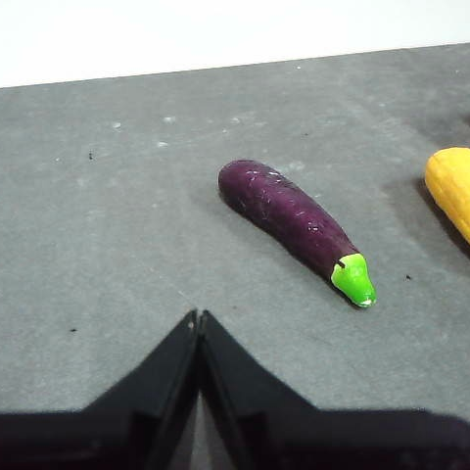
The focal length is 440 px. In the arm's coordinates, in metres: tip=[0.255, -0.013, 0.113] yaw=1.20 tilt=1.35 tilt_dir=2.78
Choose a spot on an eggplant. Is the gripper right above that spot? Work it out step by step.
Eggplant: pixel (294, 228)
Spot straight below the gripper: below the picture
Error right in the picture ≈ 0.062 m
Error up in the picture ≈ 0.164 m
Picture right, in the arm's axes = (cos(yaw), sin(yaw)) = (cos(1.20), sin(1.20)) = (0.362, 0.932)
Picture up, in the arm's axes = (-sin(yaw), cos(yaw)) = (-0.932, 0.362)
Move = error right × picture right + error up × picture up = 0.062 × (0.362, 0.932) + 0.164 × (-0.932, 0.362) = (-0.130, 0.117) m
Goal = tip + move = (0.255, -0.013) + (-0.130, 0.117) = (0.125, 0.104) m
Distance to move = √((-0.130)² + 0.117²) = 0.175 m
Lined up (within 0.02 m)? 0.175 ≥ 0.02, so no
